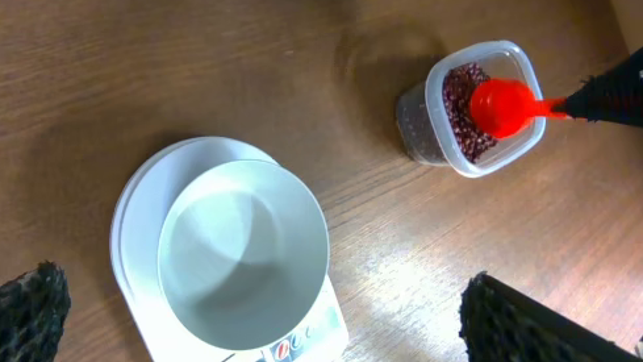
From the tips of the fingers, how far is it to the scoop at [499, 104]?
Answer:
Approx. 40 cm.
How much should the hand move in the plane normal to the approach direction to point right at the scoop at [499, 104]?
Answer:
Right 22 cm / down 8 cm.
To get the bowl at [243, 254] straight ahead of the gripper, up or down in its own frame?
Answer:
Down.
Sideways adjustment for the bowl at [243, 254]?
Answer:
Left 2 cm.
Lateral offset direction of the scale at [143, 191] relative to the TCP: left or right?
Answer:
Left.
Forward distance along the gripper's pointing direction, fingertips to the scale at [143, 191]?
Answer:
Approx. 18 cm.
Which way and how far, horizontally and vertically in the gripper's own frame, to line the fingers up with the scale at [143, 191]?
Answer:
Left 9 cm / down 9 cm.
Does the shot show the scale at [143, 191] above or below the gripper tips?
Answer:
Above.
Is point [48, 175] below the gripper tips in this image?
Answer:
No.
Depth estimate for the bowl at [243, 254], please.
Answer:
Approx. 32 cm.
